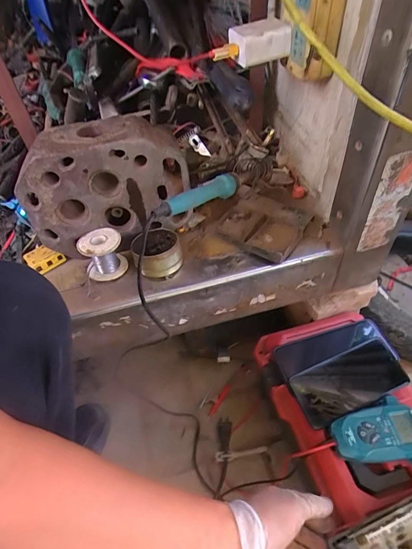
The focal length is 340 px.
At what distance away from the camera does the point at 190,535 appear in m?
0.29

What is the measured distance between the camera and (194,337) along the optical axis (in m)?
0.71

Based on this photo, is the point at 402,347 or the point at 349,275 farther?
the point at 402,347

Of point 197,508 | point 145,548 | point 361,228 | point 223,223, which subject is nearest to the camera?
point 145,548

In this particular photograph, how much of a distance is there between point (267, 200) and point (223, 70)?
0.636 feet

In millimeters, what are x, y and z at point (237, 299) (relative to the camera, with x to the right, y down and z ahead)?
(45, 36, 484)

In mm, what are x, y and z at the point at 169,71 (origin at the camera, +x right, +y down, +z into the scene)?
(-57, -317, 527)

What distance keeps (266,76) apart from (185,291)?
0.39 metres

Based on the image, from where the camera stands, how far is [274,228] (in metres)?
0.48

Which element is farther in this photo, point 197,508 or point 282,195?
point 282,195

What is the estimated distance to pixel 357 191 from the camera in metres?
0.41

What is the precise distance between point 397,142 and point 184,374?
0.54 m

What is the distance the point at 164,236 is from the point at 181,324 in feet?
0.43

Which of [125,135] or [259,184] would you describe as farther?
[259,184]

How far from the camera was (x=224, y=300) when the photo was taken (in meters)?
0.48

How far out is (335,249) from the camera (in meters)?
0.46

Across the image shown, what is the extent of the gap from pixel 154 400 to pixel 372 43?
0.64 meters

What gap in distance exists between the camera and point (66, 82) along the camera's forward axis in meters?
0.60

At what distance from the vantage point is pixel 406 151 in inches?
14.36

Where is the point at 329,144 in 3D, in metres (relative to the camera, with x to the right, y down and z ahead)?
(0.155, -0.164, 0.424)

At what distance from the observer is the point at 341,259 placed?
47.7cm

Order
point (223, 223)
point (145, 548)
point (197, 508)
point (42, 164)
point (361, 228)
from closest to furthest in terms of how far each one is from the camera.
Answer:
point (145, 548)
point (197, 508)
point (42, 164)
point (361, 228)
point (223, 223)

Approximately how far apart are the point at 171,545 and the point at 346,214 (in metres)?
0.41
